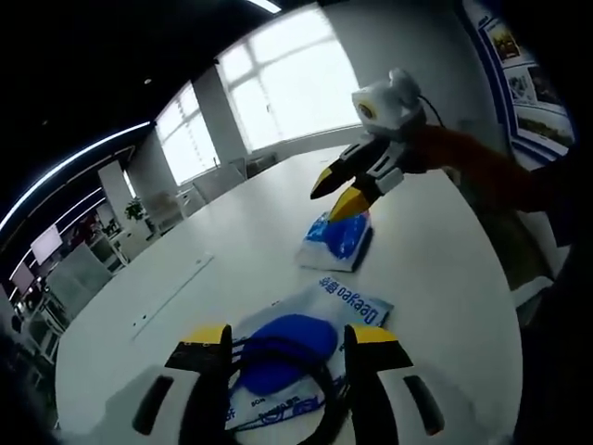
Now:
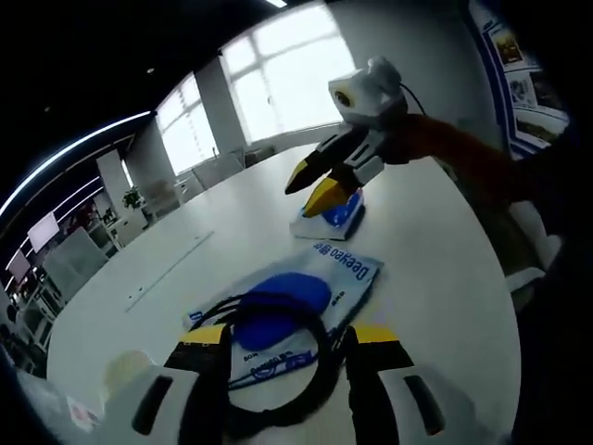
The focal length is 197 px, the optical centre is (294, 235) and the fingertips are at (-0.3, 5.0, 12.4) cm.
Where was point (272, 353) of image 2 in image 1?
[279, 399]
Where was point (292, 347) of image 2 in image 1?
[299, 392]
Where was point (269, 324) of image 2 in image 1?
[275, 370]
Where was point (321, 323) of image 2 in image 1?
[328, 370]
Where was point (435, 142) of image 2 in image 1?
[452, 153]
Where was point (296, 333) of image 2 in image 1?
[302, 379]
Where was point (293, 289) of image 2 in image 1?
[298, 334]
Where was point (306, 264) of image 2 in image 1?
[311, 304]
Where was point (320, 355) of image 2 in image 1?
[327, 402]
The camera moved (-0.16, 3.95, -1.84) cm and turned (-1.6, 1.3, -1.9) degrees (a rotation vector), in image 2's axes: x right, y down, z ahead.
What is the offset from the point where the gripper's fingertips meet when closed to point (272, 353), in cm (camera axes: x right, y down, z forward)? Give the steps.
Same point in image 1: (279, 399)
Lens distortion: too large to triangulate
Depth by eye ~ 15.8 cm
Right of the camera ~ -2.0 cm
Down from the camera ~ 10.9 cm
From the fingertips = (right, down, depth) - fingertips = (-2.0, 10.9, 15.8) - (-0.3, 5.0, 12.4) = (-1.7, 5.9, 3.4) cm
Between the fingers? no
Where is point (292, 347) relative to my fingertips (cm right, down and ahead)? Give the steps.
Same point in image 1: (299, 392)
Lens distortion: too large to triangulate
Depth by eye ~ 16.1 cm
Right of the camera ~ -0.2 cm
Down from the camera ~ 10.3 cm
From the fingertips = (right, down, depth) - fingertips = (-0.2, 10.3, 16.1) - (-0.3, 5.0, 12.4) = (0.1, 5.3, 3.7) cm
Between the fingers? no
